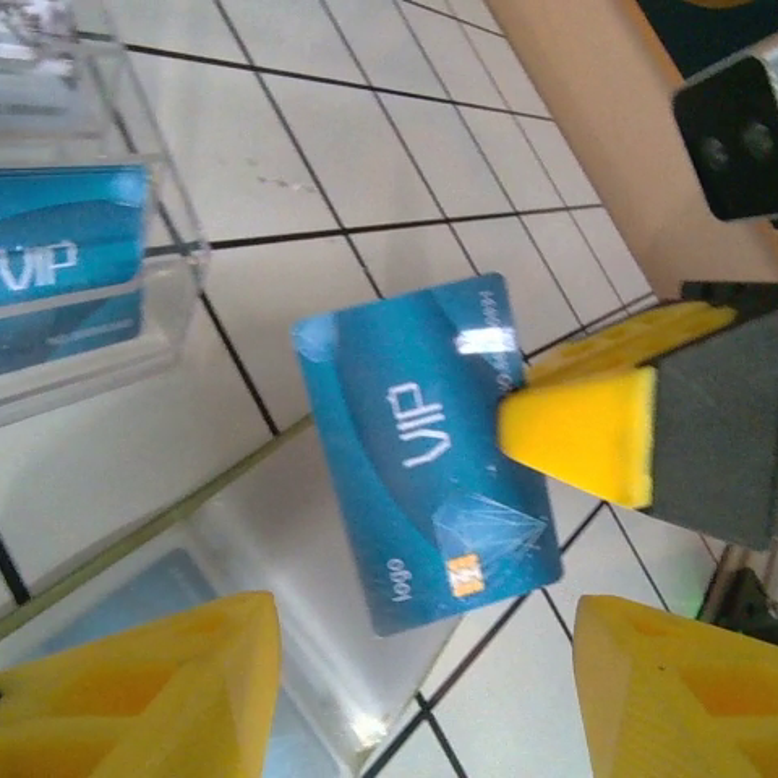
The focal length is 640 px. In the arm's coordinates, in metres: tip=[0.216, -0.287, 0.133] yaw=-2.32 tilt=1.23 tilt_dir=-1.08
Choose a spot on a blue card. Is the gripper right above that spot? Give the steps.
Blue card: at (418, 440)
Spot straight below the gripper: (105, 726)
Offset right in the image ~ 0.026 m
Offset up in the image ~ 0.057 m
Image right, in the arm's axes = (cos(yaw), sin(yaw)) = (cos(-2.32), sin(-2.32)) = (-0.681, -0.732)
Image up, in the arm's axes = (-sin(yaw), cos(yaw)) = (0.732, -0.681)
Move = offset right * image right + offset up * image up = 0.026 * (-0.681, -0.732) + 0.057 * (0.732, -0.681) = (0.024, -0.058) m
Goal = tip + move = (0.216, -0.287) + (0.024, -0.058) = (0.240, -0.345) m
Distance to move = sqrt(0.024**2 + (-0.058)**2) = 0.063 m
Lined up (within 0.02 m)? 0.063 >= 0.02, so no
